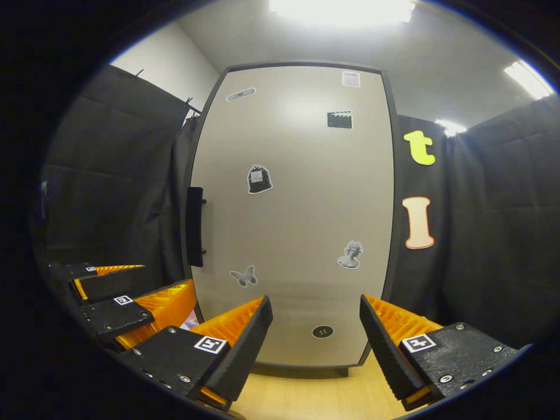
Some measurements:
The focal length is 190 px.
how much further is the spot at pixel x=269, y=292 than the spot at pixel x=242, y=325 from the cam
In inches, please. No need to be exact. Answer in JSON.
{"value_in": 7}
